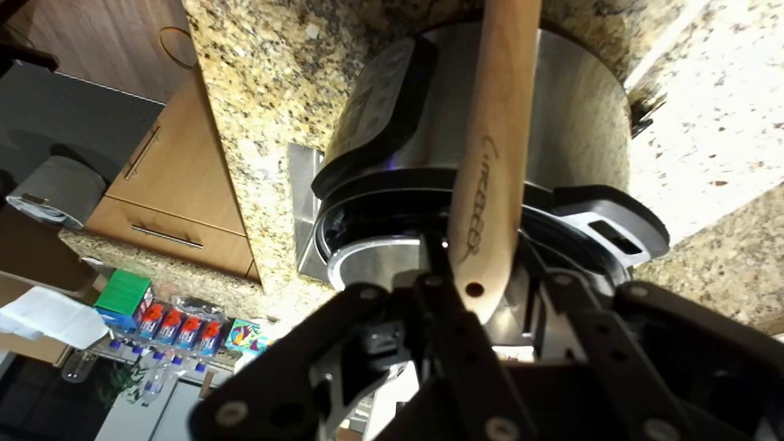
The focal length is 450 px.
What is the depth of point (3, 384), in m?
4.622
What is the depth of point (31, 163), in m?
2.895
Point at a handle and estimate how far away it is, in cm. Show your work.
Pixel: (486, 209)
Endpoints: (464, 155), (526, 163)
Size in the image = sqrt((526 - 464)^2 + (163 - 155)^2) = 63 px
Actual size: about 2.2 cm
Depth = focal length * actual size / size in the image = 450 * 2.2 / 63 = 15.7 cm
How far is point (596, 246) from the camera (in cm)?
26.3
